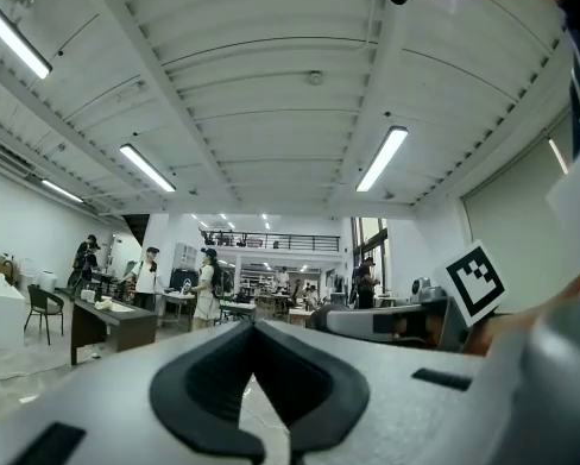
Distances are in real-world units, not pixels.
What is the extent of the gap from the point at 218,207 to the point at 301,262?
2862mm

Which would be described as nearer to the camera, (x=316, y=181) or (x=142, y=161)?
(x=142, y=161)

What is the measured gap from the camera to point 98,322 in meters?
1.073

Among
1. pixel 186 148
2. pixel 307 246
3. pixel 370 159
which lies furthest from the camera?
pixel 307 246

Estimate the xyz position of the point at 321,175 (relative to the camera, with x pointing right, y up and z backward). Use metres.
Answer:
(0.522, 0.914, -2.852)

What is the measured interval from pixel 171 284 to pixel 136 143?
2946 millimetres

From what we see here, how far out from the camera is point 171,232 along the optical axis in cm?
343.5

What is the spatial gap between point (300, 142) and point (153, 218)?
12.800ft

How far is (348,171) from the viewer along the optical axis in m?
2.611

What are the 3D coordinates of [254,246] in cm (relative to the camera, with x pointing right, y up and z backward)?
(-97.1, -40.1, -490.4)

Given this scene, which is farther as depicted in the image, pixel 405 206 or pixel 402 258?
pixel 402 258

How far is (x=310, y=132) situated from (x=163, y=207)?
11.637ft

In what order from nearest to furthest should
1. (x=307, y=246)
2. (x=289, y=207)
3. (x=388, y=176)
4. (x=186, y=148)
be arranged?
1. (x=186, y=148)
2. (x=388, y=176)
3. (x=289, y=207)
4. (x=307, y=246)

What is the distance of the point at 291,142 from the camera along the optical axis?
213.0 centimetres

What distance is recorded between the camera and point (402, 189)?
314.2 cm

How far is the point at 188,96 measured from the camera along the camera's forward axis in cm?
134.4

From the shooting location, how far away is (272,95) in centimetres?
148.5

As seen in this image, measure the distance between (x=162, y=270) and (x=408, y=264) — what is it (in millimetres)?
5489

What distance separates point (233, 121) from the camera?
1.757 m

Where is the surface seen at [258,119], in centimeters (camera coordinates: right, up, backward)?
(-30.4, 125.3, -176.1)

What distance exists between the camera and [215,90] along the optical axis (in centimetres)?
135.0

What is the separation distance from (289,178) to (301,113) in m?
1.295

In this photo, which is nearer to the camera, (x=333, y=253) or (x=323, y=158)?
(x=323, y=158)
